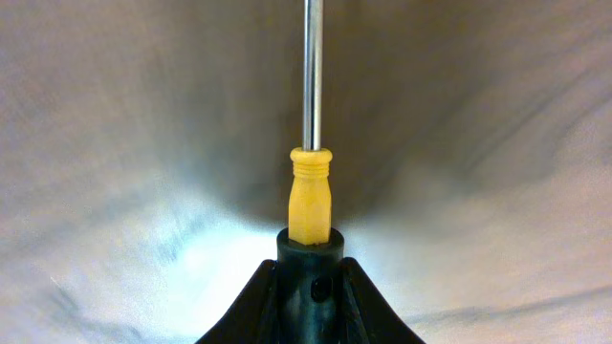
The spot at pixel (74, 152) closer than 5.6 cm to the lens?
No
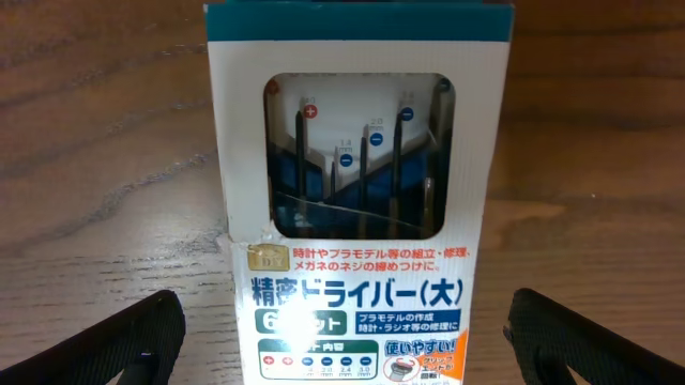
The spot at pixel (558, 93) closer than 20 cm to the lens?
Yes
